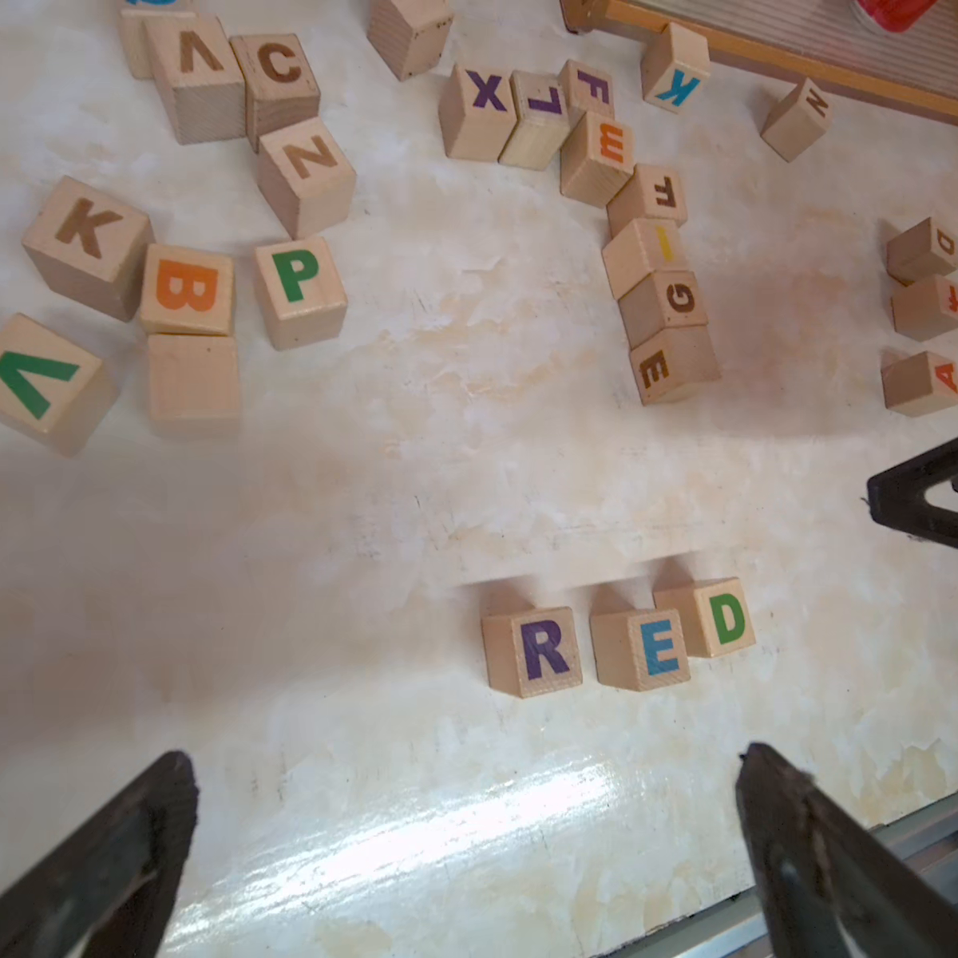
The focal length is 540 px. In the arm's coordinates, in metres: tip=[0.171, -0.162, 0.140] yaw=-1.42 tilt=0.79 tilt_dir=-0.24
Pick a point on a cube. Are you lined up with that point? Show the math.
Cube: pixel (87, 237)
Where the gripper would land, going straight down: (343, 688)
Offset right in the picture ≈ -0.100 m
Offset up in the picture ≈ 0.147 m
Picture right, in the arm's axes = (cos(yaw), sin(yaw)) = (cos(-1.42), sin(-1.42)) = (0.150, -0.989)
Picture up, in the arm's axes = (-sin(yaw), cos(yaw)) = (0.989, 0.150)
Move = offset right × picture right + offset up × picture up = -0.100 × (0.150, -0.989) + 0.147 × (0.989, 0.150) = (0.130, 0.121) m
Target = tip + move = (0.171, -0.162) + (0.130, 0.121) = (0.301, -0.041) m
Distance to move = √(0.130² + 0.121²) = 0.178 m
Lined up (within 0.02 m)? 0.178 ≥ 0.02, so no
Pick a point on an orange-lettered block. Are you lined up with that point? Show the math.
Orange-lettered block: pixel (188, 277)
Where the gripper would land, going straight down: (343, 688)
Offset right in the picture ≈ -0.067 m
Offset up in the picture ≈ 0.139 m
Picture right, in the arm's axes = (cos(yaw), sin(yaw)) = (cos(-1.42), sin(-1.42)) = (0.150, -0.989)
Picture up, in the arm's axes = (-sin(yaw), cos(yaw)) = (0.989, 0.150)
Move = offset right × picture right + offset up × picture up = -0.067 × (0.150, -0.989) + 0.139 × (0.989, 0.150) = (0.127, 0.087) m
Target = tip + move = (0.171, -0.162) + (0.127, 0.087) = (0.298, -0.075) m
Distance to move = √(0.127² + 0.087²) = 0.154 m
Lined up (within 0.02 m)? 0.154 ≥ 0.02, so no
